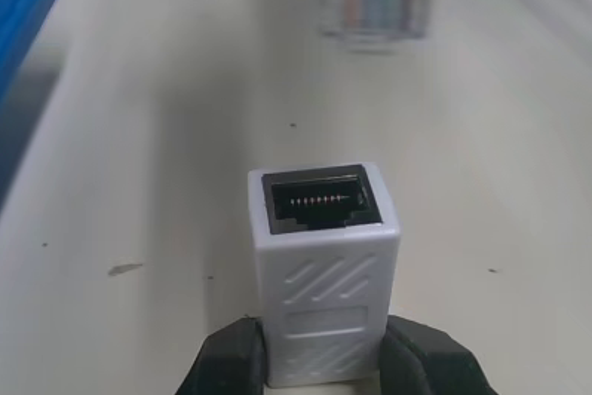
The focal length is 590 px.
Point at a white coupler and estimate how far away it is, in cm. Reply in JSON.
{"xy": [327, 281], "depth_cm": 8.6}
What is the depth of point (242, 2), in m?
0.205
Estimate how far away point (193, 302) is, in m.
0.118
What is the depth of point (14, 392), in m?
0.103
